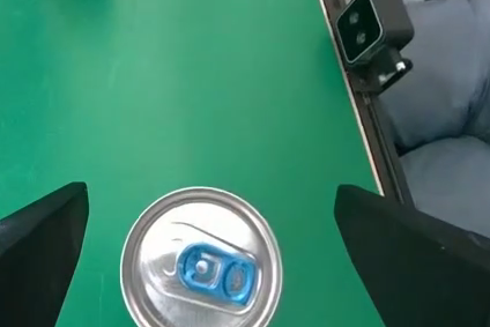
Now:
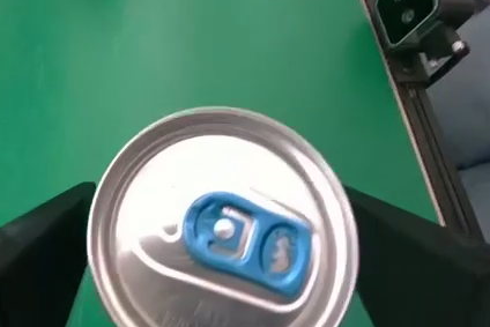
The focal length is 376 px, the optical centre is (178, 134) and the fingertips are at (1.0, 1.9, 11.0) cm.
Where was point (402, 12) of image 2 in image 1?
[357, 33]
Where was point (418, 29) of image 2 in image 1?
[369, 50]
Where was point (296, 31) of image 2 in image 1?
[267, 47]
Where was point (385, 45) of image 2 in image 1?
[344, 60]
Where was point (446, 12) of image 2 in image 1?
[390, 37]
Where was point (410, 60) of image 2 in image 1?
[365, 72]
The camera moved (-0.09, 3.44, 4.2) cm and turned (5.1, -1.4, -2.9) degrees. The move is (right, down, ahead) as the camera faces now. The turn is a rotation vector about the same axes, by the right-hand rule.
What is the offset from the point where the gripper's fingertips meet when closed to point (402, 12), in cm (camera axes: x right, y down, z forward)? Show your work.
In image 1: (357, 33)
Lens distortion: small
Corrected for the turn = (357, 33) rotated by (-5.1, 1.4, 2.9) degrees = (369, 76)
Disparity in y = 76 - 12 = 64 px
Pixels from centre = 76 - 134 = -58 px
Depth = (focal length * move down - pixels from centre * move ahead) / disparity = (376 * 3.44 - (-58) * 4.2) / 64 = (1293.44 - (-243.6)) / 64 = 1537.04 / 64 = 24.0 cm
Right of the camera ~ 14.5 cm
Down from the camera ~ -7.9 cm
From the fingertips = (right, down, depth) - fingertips = (14.5, -7.9, 24.0) - (1.0, 1.9, 11.0) = (13.5, -9.8, 13.0) cm
If I closed now, would that point be between the fingertips? no
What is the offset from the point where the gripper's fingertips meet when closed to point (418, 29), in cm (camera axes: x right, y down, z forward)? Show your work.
In image 1: (369, 50)
Lens distortion: small
Corrected for the turn = (369, 50) rotated by (-5.1, 1.4, 2.9) degrees = (381, 94)
Disparity in y = 94 - 29 = 65 px
Pixels from centre = 94 - 134 = -40 px
Depth = (focal length * move down - pixels from centre * move ahead) / disparity = (376 * 3.44 - (-40) * 4.2) / 65 = (1293.44 - (-168)) / 65 = 1461.44 / 65 = 22.5 cm
Right of the camera ~ 14.6 cm
Down from the camera ~ -6.3 cm
From the fingertips = (right, down, depth) - fingertips = (14.6, -6.3, 22.5) - (1.0, 1.9, 11.0) = (13.6, -8.2, 11.5) cm
If I closed now, would that point be between the fingertips? no
